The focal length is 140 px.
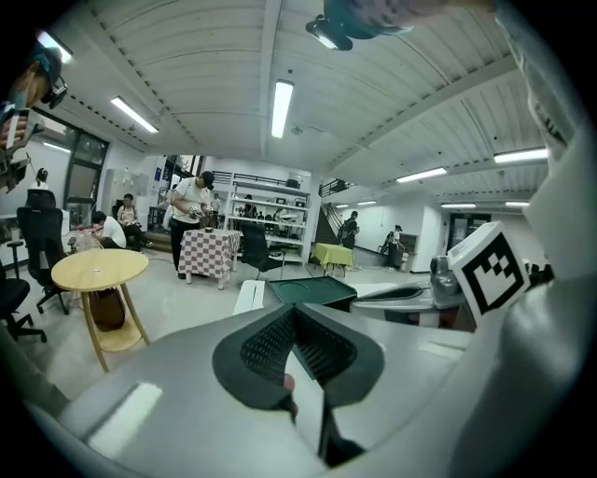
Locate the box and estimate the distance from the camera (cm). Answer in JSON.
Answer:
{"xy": [312, 291], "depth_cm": 36.9}

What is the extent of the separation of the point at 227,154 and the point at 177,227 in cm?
266.7

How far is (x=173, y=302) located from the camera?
1.251 meters

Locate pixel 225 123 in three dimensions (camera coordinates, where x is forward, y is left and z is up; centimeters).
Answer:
(225.3, 142.7, 231.6)

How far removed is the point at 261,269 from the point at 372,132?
9.638ft

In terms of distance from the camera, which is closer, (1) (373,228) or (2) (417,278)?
(2) (417,278)

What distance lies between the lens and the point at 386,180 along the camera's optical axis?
392.8cm

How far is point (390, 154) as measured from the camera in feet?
8.204

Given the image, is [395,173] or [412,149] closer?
[412,149]

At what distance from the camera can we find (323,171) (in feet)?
12.621

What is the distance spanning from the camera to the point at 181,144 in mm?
2840

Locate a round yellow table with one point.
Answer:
(98, 270)

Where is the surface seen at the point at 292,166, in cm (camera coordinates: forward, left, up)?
(372.6, 7.6, 197.4)

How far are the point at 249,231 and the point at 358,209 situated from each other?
19.889 ft

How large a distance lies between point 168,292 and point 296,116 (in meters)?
3.292

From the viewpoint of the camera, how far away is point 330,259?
2.875 m

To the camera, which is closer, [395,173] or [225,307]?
[225,307]

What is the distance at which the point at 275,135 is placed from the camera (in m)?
2.139

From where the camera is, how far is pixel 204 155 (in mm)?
3231
